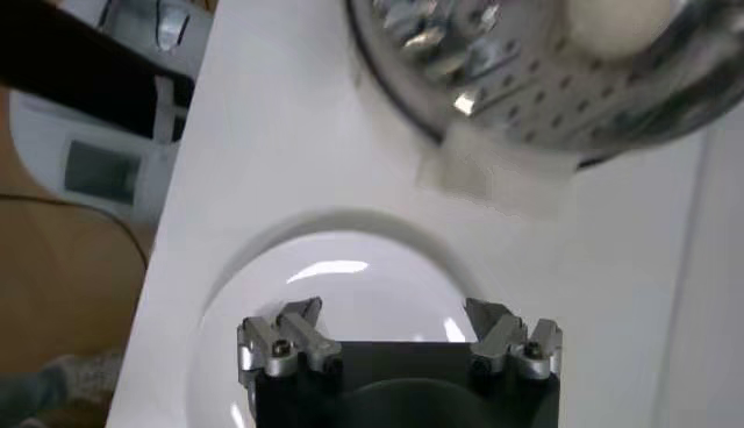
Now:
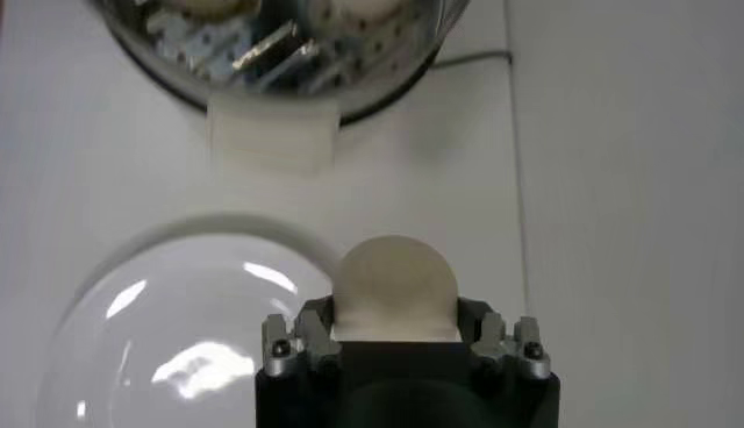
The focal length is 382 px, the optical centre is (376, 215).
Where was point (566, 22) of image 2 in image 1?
out of view
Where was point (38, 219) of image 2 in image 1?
[216, 184]
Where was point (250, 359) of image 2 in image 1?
hidden
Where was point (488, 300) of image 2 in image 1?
[616, 370]
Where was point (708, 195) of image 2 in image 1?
out of view
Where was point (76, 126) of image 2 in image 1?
[263, 103]
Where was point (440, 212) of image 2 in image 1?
[588, 265]
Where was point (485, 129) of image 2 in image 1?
[660, 188]
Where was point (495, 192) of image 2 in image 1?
[653, 259]
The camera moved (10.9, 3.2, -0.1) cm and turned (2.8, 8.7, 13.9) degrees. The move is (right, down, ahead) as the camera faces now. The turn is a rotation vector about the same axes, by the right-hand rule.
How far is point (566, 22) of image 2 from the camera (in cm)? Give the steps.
Match in image 1: out of view, so can't triangulate
Depth by eye ≈ 41.8 cm
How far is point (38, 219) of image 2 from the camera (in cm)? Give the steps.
Match in image 1: (216, 184)
Lens distortion: small
Without the rotation = (216, 184) rotated by (-2.8, -8.7, -13.9) degrees = (142, 251)
Shift in x = 142 - 38 = 104 px
Pixels from centre = 142 - 376 = -234 px
Depth = (focal length × move right - pixels from centre × move ahead) / shift = (382 × 10.9 - (-234) × (-0.1)) / 104 = (4163.8 - 23.4) / 104 = 4140.4 / 104 = 39.8 cm
